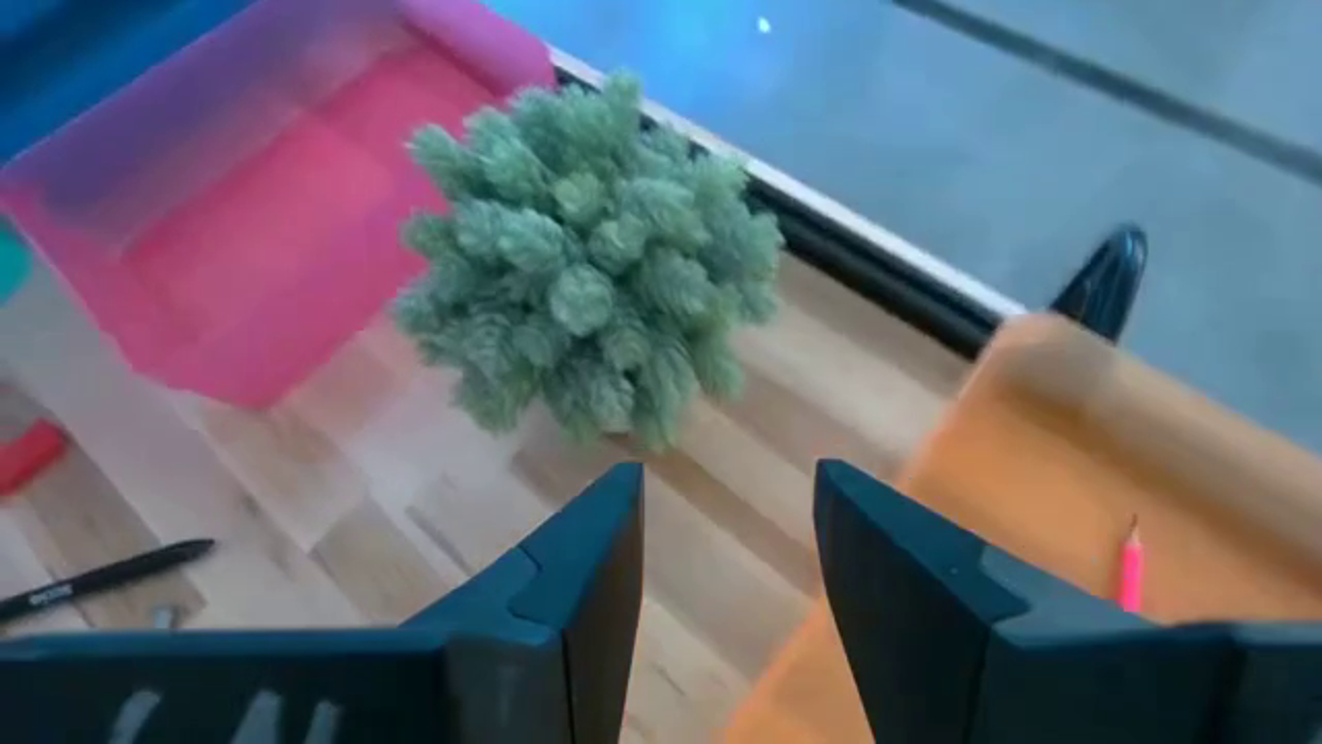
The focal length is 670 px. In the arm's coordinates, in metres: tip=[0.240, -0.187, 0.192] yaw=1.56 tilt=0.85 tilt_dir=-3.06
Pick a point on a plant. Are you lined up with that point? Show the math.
Plant: pixel (600, 251)
Where the gripper would land, going straight down: (744, 635)
Error right in the image ≈ -0.043 m
Error up in the image ≈ 0.106 m
Image right, in the arm's axes = (cos(yaw), sin(yaw)) = (cos(1.56), sin(1.56)) = (0.011, 1.000)
Image up, in the arm's axes = (-sin(yaw), cos(yaw)) = (-1.000, 0.011)
Move = error right · image right + error up · image up = -0.043 · (0.011, 1.000) + 0.106 · (-1.000, 0.011) = (-0.106, -0.042) m
New position = tip + move = (0.240, -0.187) + (-0.106, -0.042) = (0.134, -0.229) m
Length of the move = √((-0.106)² + (-0.042)²) = 0.114 m
Lined up (within 0.02 m)? 0.114 ≥ 0.02, so no
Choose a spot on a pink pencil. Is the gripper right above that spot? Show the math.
Pink pencil: pixel (1130, 554)
Where the gripper would land, going straight down: (744, 635)
Error right in the image ≈ 0.167 m
Error up in the image ≈ 0.031 m
Image right, in the arm's axes = (cos(yaw), sin(yaw)) = (cos(1.56), sin(1.56)) = (0.011, 1.000)
Image up, in the arm's axes = (-sin(yaw), cos(yaw)) = (-1.000, 0.011)
Move = error right · image right + error up · image up = 0.167 · (0.011, 1.000) + 0.031 · (-1.000, 0.011) = (-0.029, 0.167) m
New position = tip + move = (0.240, -0.187) + (-0.029, 0.167) = (0.211, -0.020) m
Length of the move = √((-0.029)² + 0.167²) = 0.169 m
Lined up (within 0.02 m)? 0.169 ≥ 0.02, so no
